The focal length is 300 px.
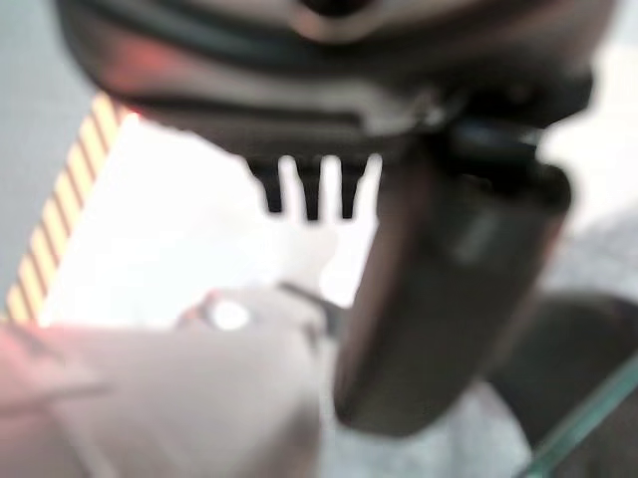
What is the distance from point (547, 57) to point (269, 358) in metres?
0.171

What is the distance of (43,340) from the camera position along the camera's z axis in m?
0.107

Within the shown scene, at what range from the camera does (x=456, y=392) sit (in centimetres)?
12.8

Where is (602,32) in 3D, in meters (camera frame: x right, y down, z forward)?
(0.041, -0.033, 0.045)

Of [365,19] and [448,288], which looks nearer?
[365,19]

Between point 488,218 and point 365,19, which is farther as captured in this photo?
point 488,218

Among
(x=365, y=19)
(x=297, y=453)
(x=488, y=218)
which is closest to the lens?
(x=365, y=19)

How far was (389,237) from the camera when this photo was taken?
0.238 ft

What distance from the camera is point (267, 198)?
13.5cm

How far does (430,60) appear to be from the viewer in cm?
4.2

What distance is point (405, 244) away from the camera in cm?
6.9

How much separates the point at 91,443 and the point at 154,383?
0.028 m

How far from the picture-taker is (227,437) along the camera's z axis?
0.397ft

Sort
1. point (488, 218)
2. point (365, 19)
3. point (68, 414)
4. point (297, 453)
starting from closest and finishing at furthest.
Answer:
point (365, 19), point (488, 218), point (68, 414), point (297, 453)

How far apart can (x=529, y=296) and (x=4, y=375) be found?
159mm

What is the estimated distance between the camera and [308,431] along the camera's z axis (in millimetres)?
157

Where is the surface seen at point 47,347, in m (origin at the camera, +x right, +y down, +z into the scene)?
(-0.101, 0.034, 0.105)

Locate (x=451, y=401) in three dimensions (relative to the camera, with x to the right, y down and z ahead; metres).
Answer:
(0.051, 0.066, 0.132)

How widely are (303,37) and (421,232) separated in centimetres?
5.7

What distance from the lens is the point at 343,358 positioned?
0.106 meters

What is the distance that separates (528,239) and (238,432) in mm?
129

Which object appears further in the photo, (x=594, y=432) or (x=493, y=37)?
(x=594, y=432)
